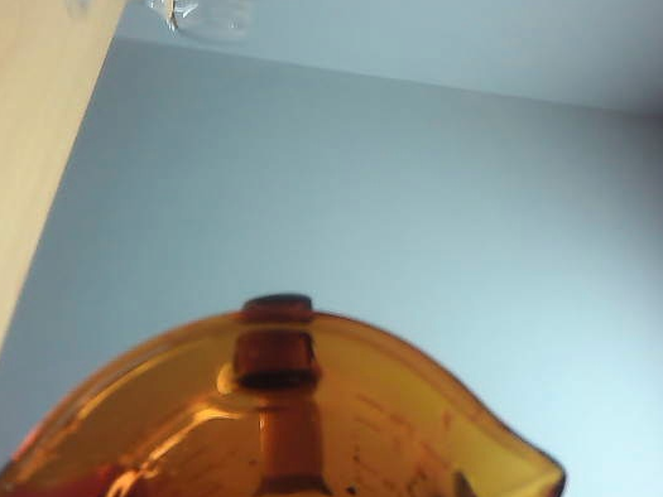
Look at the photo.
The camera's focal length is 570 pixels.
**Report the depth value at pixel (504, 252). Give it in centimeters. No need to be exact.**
approximately 191 centimeters

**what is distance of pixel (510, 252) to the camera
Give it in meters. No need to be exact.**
approximately 1.91 meters

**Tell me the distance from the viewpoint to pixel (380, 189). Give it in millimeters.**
approximately 2000 millimeters

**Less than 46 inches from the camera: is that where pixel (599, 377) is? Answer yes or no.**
no

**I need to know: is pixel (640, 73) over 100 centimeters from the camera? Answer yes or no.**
yes

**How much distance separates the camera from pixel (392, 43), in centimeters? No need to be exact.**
approximately 213 centimeters

